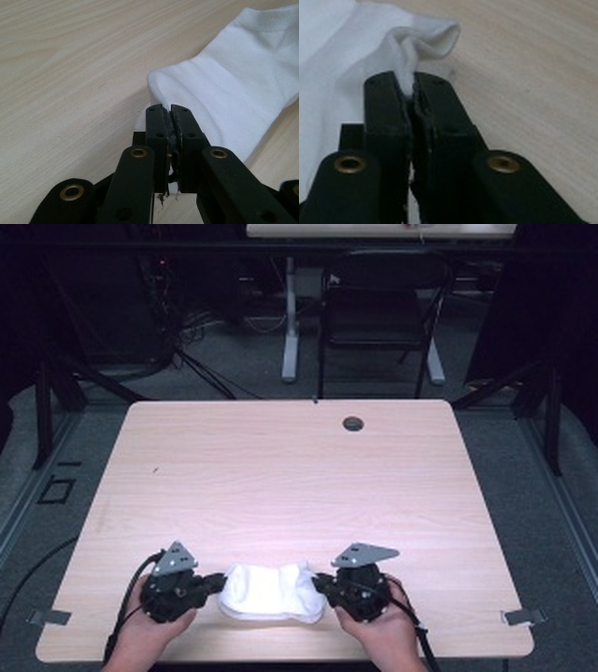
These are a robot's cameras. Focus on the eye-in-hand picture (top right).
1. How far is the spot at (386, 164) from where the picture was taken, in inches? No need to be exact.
3 in
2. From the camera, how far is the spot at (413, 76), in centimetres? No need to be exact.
10 cm
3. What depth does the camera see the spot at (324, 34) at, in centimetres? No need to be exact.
16 cm
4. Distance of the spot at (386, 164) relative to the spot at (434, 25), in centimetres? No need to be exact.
7 cm
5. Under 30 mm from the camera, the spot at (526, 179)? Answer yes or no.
No
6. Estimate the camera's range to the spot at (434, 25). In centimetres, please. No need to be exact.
13 cm
